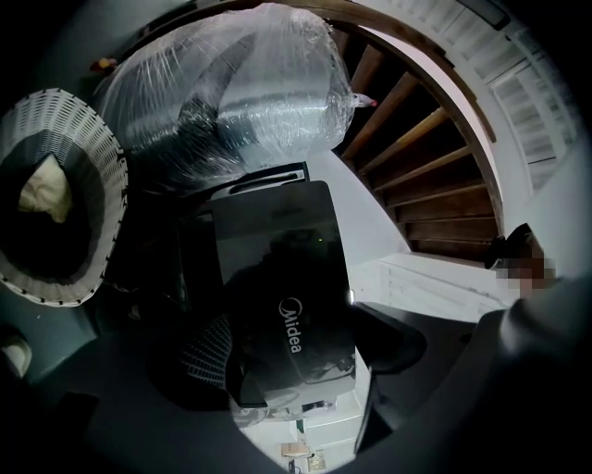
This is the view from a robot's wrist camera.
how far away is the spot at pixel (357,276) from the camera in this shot ~3.33 m.
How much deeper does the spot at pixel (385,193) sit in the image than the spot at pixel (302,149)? ~1.00 m.
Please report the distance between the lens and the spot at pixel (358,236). ~1.65 m.
